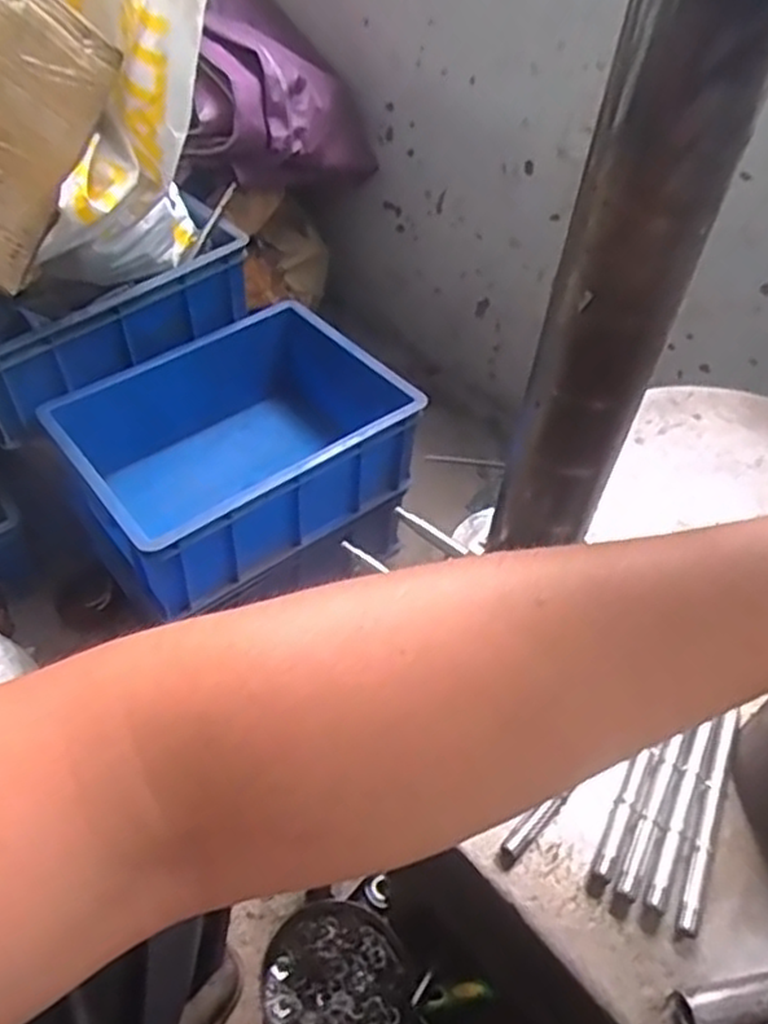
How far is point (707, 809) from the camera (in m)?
0.446
